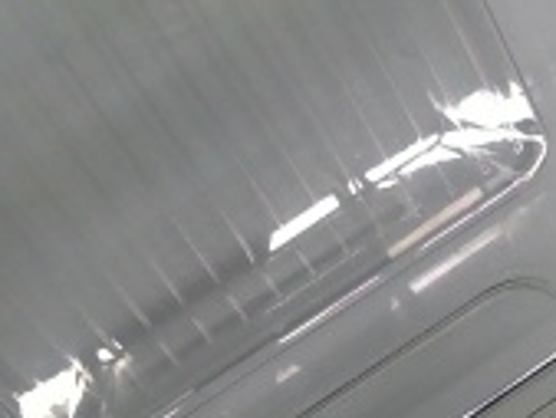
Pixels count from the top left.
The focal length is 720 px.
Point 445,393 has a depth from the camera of 0.20 m.
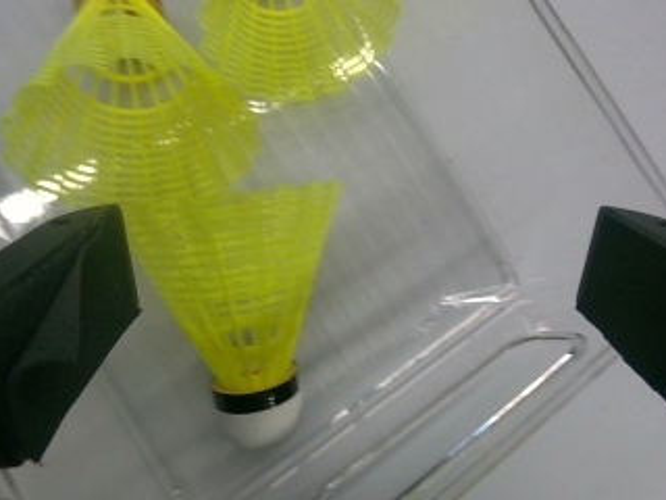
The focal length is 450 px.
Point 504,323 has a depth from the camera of 0.18 m.
